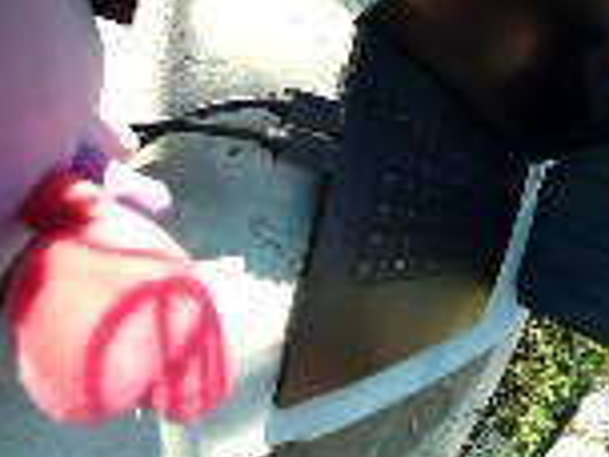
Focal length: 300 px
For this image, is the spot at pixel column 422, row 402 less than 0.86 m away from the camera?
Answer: no
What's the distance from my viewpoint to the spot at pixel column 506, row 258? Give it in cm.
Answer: Somewhere near 43.6 cm.
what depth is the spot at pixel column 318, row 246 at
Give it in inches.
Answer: I'd say 6.4 in.
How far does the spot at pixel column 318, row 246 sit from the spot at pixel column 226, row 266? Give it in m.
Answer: Best guess: 0.050 m.
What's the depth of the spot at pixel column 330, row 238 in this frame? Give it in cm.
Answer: Roughly 16.7 cm.
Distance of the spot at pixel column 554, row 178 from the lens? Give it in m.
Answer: Its depth is about 0.445 m.
